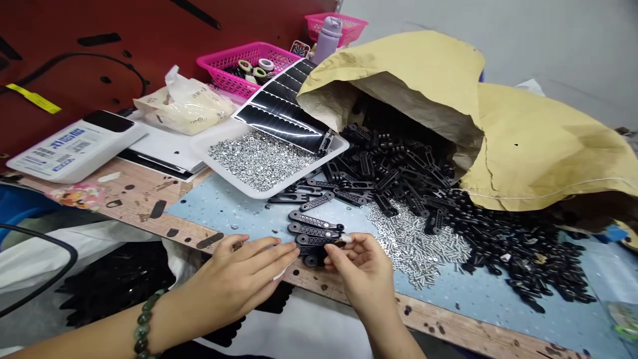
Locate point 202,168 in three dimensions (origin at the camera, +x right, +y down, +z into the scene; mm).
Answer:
(-201, -28, 281)

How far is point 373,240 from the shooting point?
0.201 meters

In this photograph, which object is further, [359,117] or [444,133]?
[359,117]

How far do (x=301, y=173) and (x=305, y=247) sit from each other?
0.159m

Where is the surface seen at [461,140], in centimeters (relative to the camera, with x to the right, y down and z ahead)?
(34.2, -12.1, 36.5)

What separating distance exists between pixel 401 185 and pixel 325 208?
0.180m

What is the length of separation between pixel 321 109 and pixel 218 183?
0.279m

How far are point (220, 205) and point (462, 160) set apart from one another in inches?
20.31

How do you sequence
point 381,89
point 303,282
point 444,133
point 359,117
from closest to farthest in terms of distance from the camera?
point 303,282 < point 381,89 < point 444,133 < point 359,117

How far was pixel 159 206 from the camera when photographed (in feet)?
0.777

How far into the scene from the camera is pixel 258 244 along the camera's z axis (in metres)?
0.190

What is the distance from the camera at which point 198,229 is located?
23.4 cm

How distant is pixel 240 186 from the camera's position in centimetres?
22.9

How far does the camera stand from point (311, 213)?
293 millimetres

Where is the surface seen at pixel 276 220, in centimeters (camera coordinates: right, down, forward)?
(-6.6, 9.3, 26.8)

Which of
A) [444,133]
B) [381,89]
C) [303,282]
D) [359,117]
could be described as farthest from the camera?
[359,117]

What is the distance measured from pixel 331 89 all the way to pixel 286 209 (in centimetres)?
36.6

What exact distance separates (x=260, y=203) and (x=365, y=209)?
0.206 meters

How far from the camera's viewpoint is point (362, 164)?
1.069ft

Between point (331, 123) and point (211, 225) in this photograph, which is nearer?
point (211, 225)

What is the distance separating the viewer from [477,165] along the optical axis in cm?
41.8

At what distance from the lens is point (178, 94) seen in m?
0.273

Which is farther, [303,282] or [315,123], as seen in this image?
[315,123]
